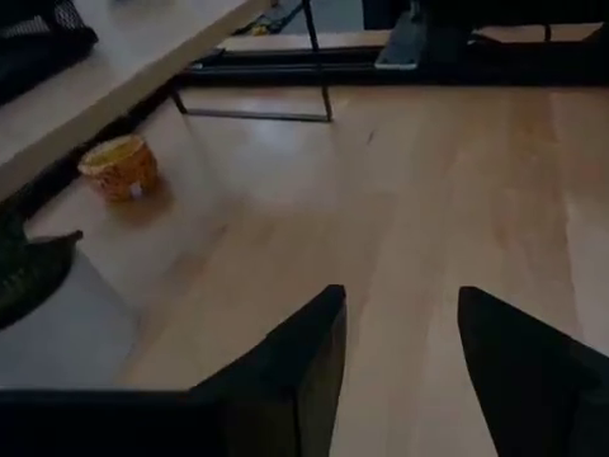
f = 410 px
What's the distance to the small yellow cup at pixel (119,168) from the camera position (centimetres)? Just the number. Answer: 38.1
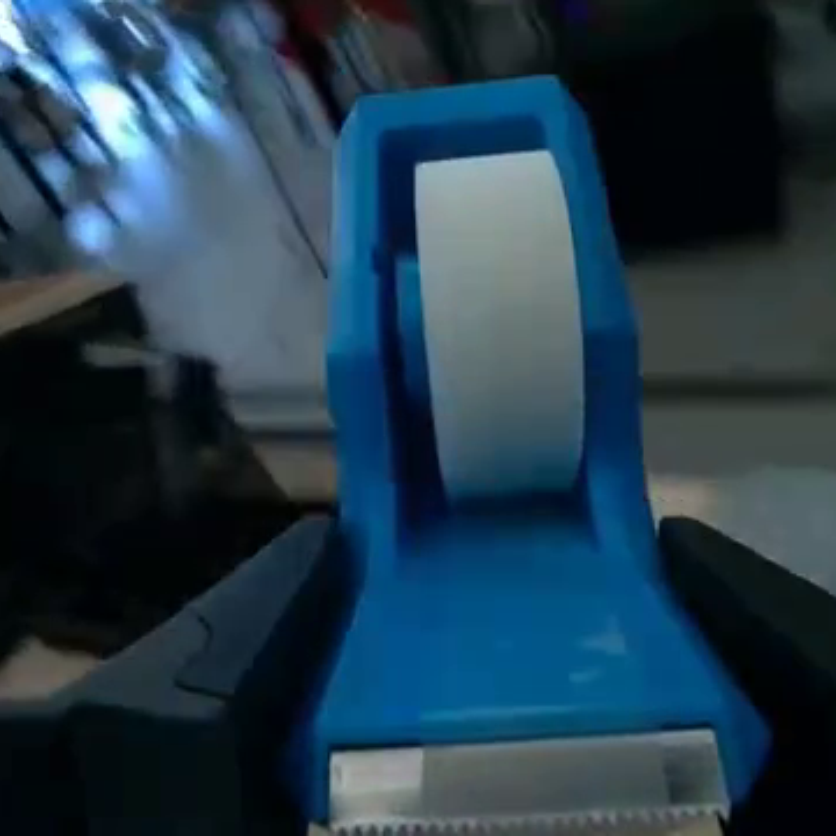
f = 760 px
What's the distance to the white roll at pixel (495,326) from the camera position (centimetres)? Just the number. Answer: 9.3
